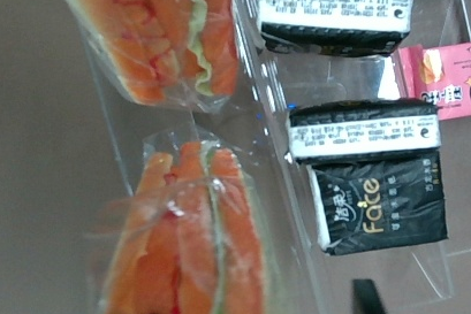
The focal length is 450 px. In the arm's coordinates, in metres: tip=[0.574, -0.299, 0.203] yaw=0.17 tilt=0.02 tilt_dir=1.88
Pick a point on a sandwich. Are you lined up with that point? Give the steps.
Sandwich: pixel (196, 258)
Where the gripper would land: (265, 294)
Offset right in the image ≈ -0.019 m
Offset up in the image ≈ 0.019 m
Image right, in the arm's axes = (cos(yaw), sin(yaw)) = (cos(0.17), sin(0.17)) = (0.986, 0.169)
Image up, in the arm's axes = (-sin(yaw), cos(yaw)) = (-0.169, 0.986)
Move = offset right * image right + offset up * image up = -0.019 * (0.986, 0.169) + 0.019 * (-0.169, 0.986) = (-0.022, 0.016) m
Goal = tip + move = (0.574, -0.299) + (-0.022, 0.016) = (0.552, -0.283) m
Distance to move = sqrt((-0.022)^2 + 0.016^2) = 0.027 m
Lined up (within 0.02 m)? 0.027 >= 0.02, so no
